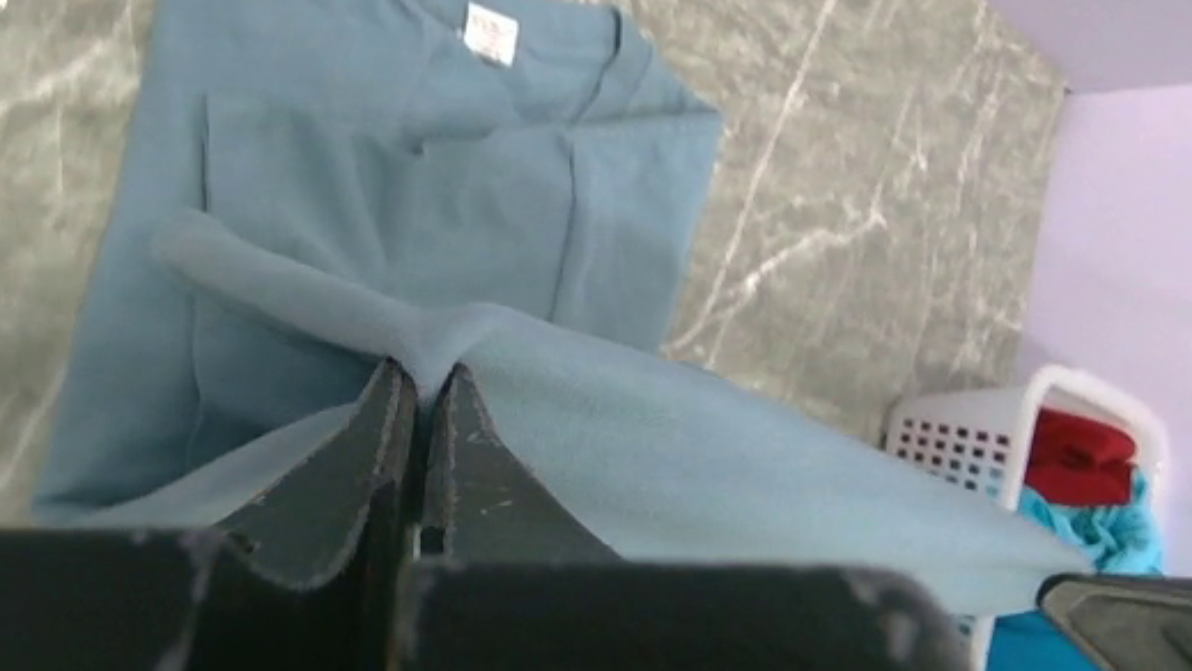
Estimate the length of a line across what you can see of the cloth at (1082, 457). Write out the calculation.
True size ≈ 6.2 cm
Endpoints: (1073, 507), (1090, 419)
Size in the image = √((1090 − 1073)² + (507 − 419)²) = 90 px
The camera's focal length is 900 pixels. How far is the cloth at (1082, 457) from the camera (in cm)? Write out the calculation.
Depth = focal length × true size ÷ size in the image = 900 × 6.2 ÷ 90 = 62.0 cm
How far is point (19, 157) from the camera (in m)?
0.30
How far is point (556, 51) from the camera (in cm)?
42.7
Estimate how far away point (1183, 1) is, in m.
0.61
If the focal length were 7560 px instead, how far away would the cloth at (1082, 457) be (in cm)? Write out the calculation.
Depth = focal length × true size ÷ size in the image = 7560 × 6.2 ÷ 90 = 520.8 cm
